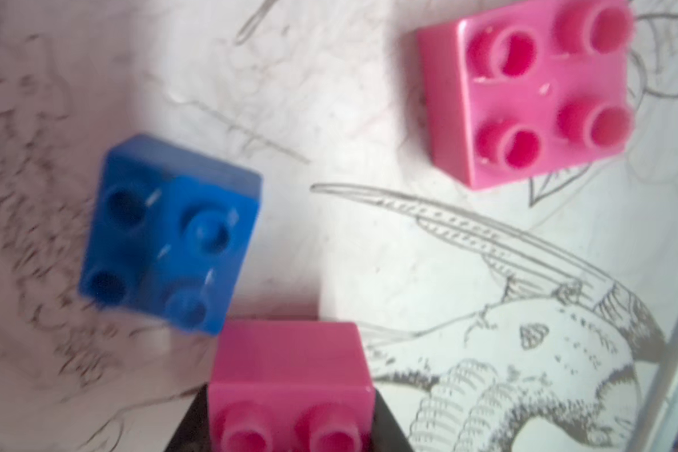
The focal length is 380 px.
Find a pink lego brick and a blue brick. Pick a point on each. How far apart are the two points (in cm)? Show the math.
Pink lego brick: at (291, 384), depth ≈ 7.2 cm
Blue brick: at (177, 206), depth ≈ 7.7 cm
Gap across the image ≈ 3.8 cm
Depth gap = 7.7 - 7.2 = 0.5 cm
Total distance = √(gap across the image² + depth gap²) = √(3.8² + 0.5²) = 3.8 cm
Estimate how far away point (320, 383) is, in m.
0.072
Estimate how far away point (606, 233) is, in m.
0.104
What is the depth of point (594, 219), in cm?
10.2
